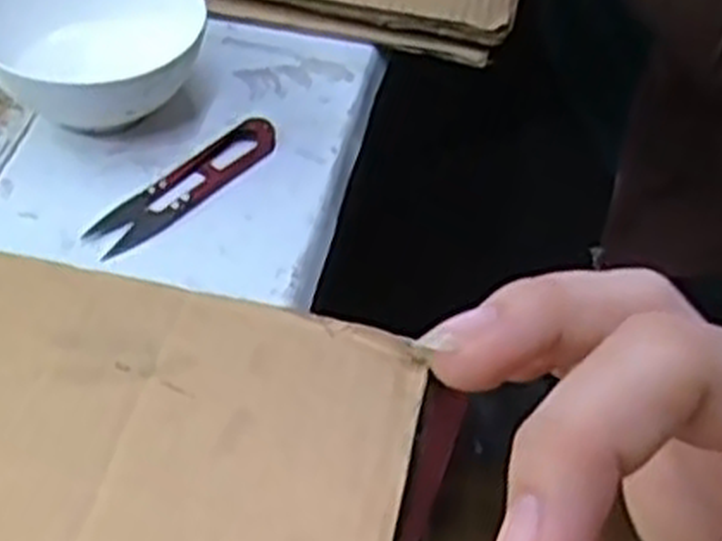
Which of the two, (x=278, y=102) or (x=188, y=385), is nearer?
(x=188, y=385)

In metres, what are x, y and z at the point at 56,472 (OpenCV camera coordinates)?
(-0.100, 0.066, 0.341)

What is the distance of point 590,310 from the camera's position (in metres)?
0.174

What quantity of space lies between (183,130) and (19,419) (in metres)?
0.240

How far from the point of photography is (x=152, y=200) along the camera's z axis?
513 millimetres

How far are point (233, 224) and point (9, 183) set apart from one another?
0.387 feet

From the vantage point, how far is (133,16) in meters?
0.568

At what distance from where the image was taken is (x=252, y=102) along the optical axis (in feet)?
1.898

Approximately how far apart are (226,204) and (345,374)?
170 millimetres

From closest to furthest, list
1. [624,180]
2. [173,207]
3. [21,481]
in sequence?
[21,481]
[173,207]
[624,180]

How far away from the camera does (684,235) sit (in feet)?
2.502

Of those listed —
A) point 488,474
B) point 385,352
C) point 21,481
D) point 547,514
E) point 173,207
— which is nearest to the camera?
point 547,514

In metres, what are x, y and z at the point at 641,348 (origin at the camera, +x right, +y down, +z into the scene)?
(0.042, 0.012, 0.155)

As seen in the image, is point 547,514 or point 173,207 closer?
point 547,514

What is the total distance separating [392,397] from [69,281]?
13.4cm

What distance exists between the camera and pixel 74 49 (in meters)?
0.583

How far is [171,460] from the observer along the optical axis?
0.346 metres

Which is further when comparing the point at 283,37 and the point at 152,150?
the point at 283,37

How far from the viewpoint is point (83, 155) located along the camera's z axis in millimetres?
536

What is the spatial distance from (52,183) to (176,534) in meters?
0.249

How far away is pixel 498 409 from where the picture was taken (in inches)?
43.55

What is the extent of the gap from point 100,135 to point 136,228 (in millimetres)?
74

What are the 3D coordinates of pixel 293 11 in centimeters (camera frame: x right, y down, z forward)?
(-4.1, -15.8, 61.9)
